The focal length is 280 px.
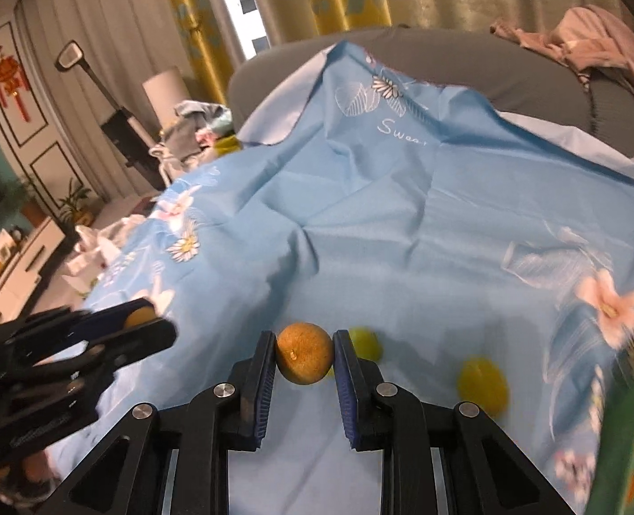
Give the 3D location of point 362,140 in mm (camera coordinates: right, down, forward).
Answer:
(74, -188, 410)

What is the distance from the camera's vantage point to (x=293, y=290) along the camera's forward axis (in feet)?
0.813

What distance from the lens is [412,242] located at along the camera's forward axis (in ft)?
0.736

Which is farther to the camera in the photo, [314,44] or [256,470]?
[314,44]

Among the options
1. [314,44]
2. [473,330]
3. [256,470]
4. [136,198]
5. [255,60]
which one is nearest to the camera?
[256,470]

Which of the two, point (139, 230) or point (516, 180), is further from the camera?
point (139, 230)

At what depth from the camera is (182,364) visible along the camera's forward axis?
0.217 meters

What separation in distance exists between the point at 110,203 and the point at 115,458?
2.407m

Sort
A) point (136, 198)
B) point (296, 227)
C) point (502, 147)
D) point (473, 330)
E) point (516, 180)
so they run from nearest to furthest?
point (473, 330) → point (296, 227) → point (516, 180) → point (502, 147) → point (136, 198)

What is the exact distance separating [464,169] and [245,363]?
36.7 cm

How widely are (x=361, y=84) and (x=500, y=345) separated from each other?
1.432ft

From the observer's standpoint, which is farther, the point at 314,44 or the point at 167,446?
the point at 314,44

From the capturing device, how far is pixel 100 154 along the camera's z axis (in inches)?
55.33

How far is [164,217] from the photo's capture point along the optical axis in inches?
15.28

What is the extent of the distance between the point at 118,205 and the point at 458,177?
2.157m

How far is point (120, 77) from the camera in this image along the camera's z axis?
0.915 metres

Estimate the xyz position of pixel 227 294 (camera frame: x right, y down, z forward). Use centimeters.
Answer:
(-8.5, 3.5, 25.2)

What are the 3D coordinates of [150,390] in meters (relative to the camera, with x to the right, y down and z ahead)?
(-0.154, 0.123, 0.200)

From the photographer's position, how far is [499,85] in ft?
1.016

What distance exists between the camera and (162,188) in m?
1.204

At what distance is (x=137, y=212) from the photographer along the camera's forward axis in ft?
4.475

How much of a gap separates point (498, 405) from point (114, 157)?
2.098 m

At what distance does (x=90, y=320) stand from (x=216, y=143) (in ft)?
1.934
